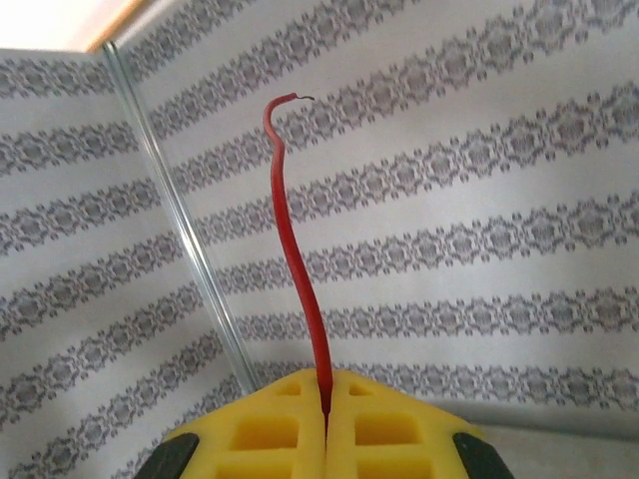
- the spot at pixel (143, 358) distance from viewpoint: 84.4 cm.
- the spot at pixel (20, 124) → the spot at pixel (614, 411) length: 113.0 cm.
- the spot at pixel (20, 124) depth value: 72.2 cm.
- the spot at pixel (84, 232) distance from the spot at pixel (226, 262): 30.8 cm.
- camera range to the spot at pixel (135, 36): 84.7 cm.
